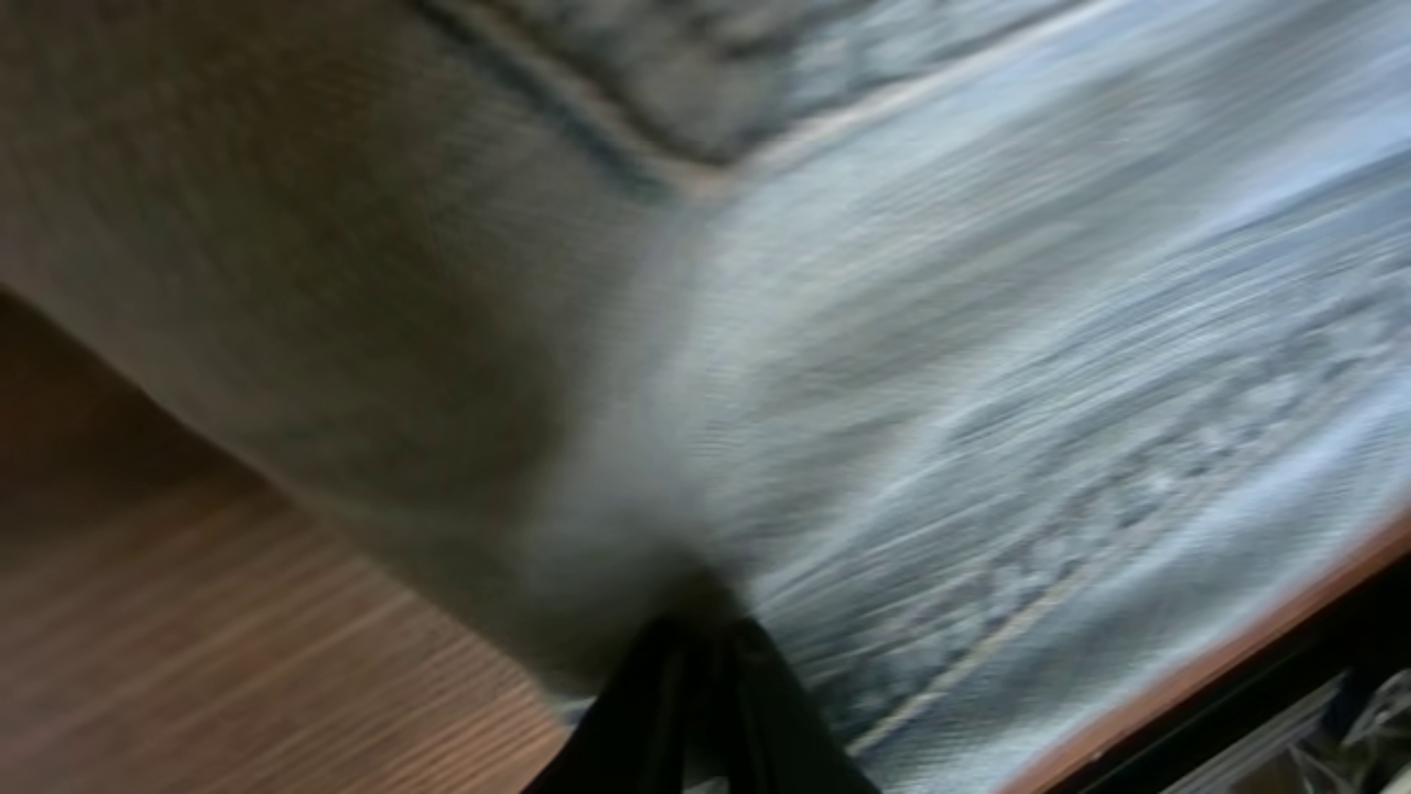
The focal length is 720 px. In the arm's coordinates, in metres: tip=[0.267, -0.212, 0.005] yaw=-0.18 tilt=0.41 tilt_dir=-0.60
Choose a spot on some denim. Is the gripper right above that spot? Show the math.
Denim: pixel (860, 309)
Where the gripper would land: (665, 572)
Offset right in the image ≈ 0.029 m
Offset up in the image ≈ 0.037 m
Image right, in the arm's axes = (cos(yaw), sin(yaw)) = (cos(-0.18), sin(-0.18)) = (0.984, -0.179)
Image up, in the arm's axes = (-sin(yaw), cos(yaw)) = (0.179, 0.984)
Move = offset right × image right + offset up × image up = 0.029 × (0.984, -0.179) + 0.037 × (0.179, 0.984) = (0.035, 0.031) m
Goal = tip + move = (0.267, -0.212) + (0.035, 0.031) = (0.302, -0.181) m
Length of the move = √(0.035² + 0.031²) = 0.047 m
Lined up (within 0.02 m)? 0.047 ≥ 0.02, so no
